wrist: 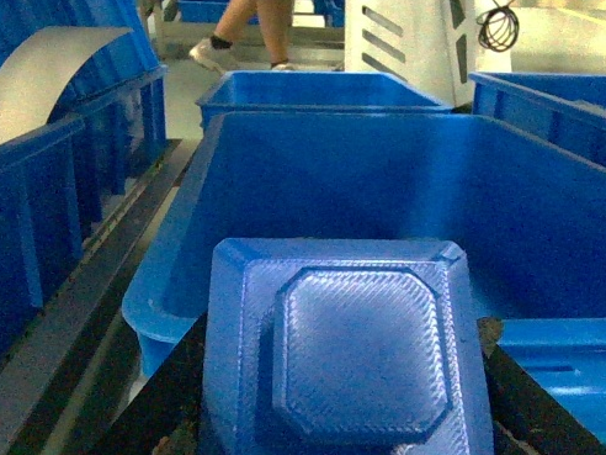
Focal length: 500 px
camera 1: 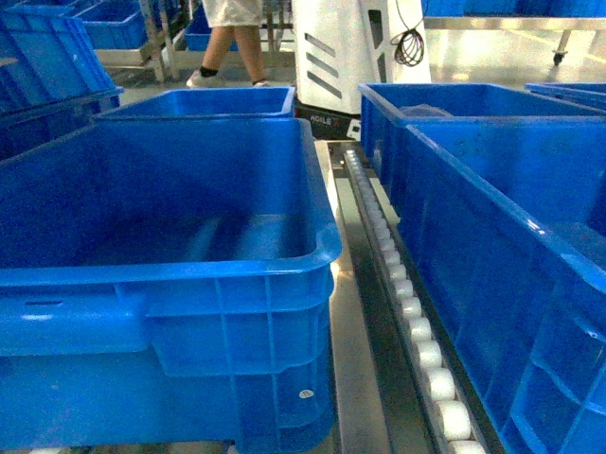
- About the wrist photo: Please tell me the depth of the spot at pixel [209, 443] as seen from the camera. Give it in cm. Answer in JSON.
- {"answer_cm": 6.3}
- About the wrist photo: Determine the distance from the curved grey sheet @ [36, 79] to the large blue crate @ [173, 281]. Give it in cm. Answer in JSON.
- {"answer_cm": 38.7}
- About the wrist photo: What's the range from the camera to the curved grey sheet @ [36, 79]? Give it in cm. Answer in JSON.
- {"answer_cm": 49.8}
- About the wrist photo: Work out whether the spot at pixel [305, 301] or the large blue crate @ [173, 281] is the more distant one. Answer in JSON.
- {"answer": "large blue crate @ [173, 281]"}
